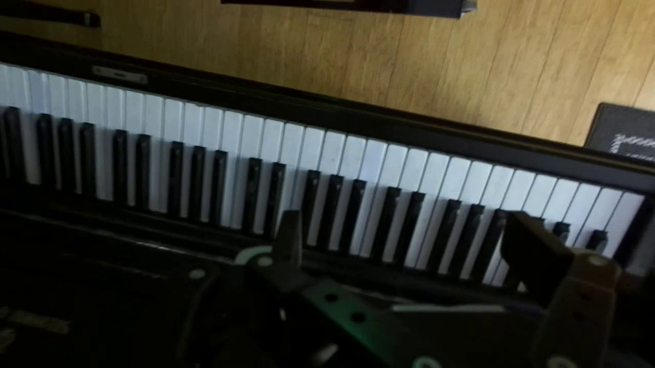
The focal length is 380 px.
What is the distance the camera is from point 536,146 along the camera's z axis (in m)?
0.417

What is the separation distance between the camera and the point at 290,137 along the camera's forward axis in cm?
42.9

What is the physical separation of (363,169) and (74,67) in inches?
13.90

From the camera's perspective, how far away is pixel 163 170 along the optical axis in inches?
17.91

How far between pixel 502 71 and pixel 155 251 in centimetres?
107.4

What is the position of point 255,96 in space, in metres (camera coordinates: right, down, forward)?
(-0.085, -0.102, 0.433)

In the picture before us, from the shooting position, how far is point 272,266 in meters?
0.113

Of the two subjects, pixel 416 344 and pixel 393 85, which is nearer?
pixel 416 344

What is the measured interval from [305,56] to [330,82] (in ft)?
0.359

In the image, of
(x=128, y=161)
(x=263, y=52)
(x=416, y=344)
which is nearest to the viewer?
(x=416, y=344)

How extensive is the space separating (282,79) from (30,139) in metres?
0.812

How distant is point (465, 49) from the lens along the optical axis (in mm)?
1108

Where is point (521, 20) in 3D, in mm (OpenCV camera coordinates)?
(543, -468, 1061)

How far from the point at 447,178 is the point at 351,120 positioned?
12.6 centimetres

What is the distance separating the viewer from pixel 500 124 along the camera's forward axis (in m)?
1.180

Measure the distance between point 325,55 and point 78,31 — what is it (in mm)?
800

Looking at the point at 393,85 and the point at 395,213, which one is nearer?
the point at 395,213

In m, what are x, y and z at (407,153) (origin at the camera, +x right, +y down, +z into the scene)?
(0.087, -0.036, 0.420)

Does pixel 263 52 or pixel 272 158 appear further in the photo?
pixel 263 52

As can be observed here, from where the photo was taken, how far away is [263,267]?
0.112 m

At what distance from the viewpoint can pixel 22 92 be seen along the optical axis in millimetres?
440

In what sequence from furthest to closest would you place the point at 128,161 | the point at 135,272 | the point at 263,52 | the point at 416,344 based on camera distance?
the point at 263,52 → the point at 128,161 → the point at 135,272 → the point at 416,344

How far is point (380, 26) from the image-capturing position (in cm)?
110.8
